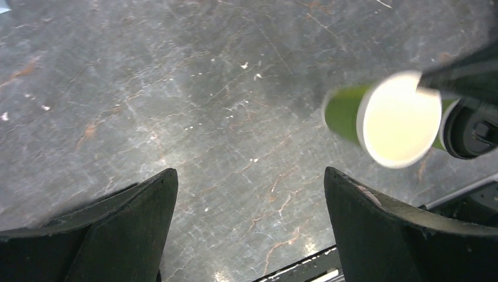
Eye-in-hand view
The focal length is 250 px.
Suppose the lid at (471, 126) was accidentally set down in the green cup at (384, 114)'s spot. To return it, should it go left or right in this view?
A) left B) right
B
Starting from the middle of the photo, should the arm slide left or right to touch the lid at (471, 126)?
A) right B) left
A
